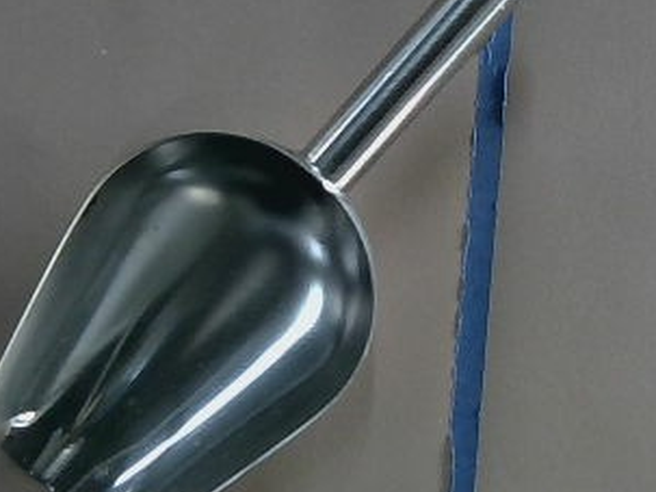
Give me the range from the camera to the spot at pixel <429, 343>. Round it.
The camera is separated from the spot at pixel <429, 343> by 13 inches.
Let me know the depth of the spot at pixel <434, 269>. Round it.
The depth of the spot at pixel <434, 269> is 13 inches.
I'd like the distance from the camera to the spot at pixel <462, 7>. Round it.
Looking through the camera, the spot at pixel <462, 7> is about 11 inches away.
